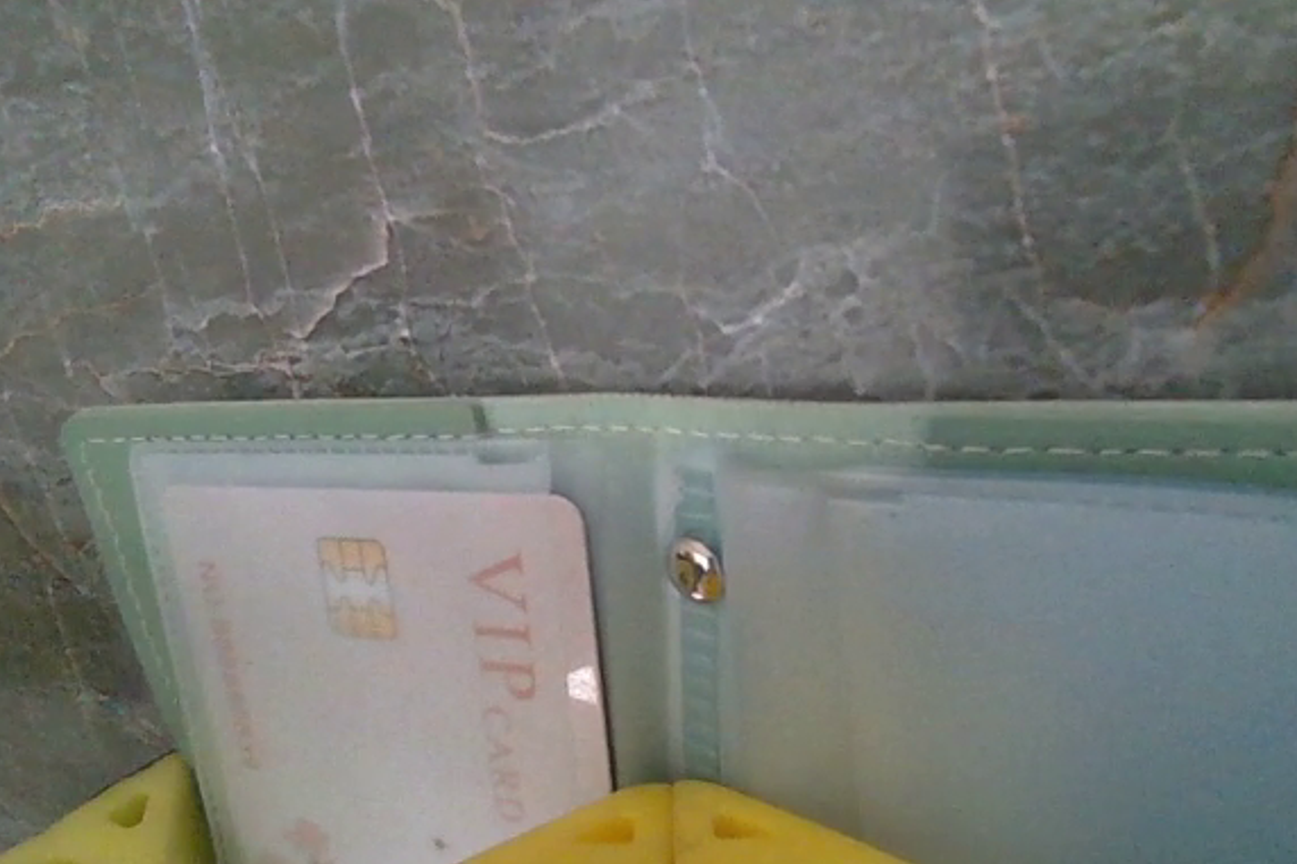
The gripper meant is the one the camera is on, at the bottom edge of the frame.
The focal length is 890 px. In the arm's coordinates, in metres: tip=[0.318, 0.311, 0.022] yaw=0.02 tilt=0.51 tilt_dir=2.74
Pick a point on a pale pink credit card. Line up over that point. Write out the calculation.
Pale pink credit card: pixel (386, 645)
Where the gripper would land: (687, 807)
Offset right in the picture ≈ -0.036 m
Offset up in the picture ≈ 0.015 m
Picture right, in the arm's axes = (cos(yaw), sin(yaw)) = (cos(0.02), sin(0.02)) = (1.000, 0.020)
Picture up, in the arm's axes = (-sin(yaw), cos(yaw)) = (-0.020, 1.000)
Move = offset right · picture right + offset up · picture up = -0.036 · (1.000, 0.020) + 0.015 · (-0.020, 1.000) = (-0.036, 0.014) m
Target = tip + move = (0.318, 0.311) + (-0.036, 0.014) = (0.282, 0.325) m
Distance to move = √((-0.036)² + 0.014²) = 0.039 m
Lined up before the move (within 0.02 m)? 0.039 ≥ 0.02, so no
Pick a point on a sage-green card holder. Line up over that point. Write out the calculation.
Sage-green card holder: pixel (1057, 649)
Where the gripper would land: (687, 807)
Offset right in the picture ≈ 0.035 m
Offset up in the picture ≈ 0.025 m
Picture right, in the arm's axes = (cos(yaw), sin(yaw)) = (cos(0.02), sin(0.02)) = (1.000, 0.020)
Picture up, in the arm's axes = (-sin(yaw), cos(yaw)) = (-0.020, 1.000)
Move = offset right · picture right + offset up · picture up = 0.035 · (1.000, 0.020) + 0.025 · (-0.020, 1.000) = (0.035, 0.026) m
Target = tip + move = (0.318, 0.311) + (0.035, 0.026) = (0.353, 0.337) m
Distance to move = √(0.035² + 0.026²) = 0.044 m
Lined up before the move (within 0.02 m)? 0.044 ≥ 0.02, so no
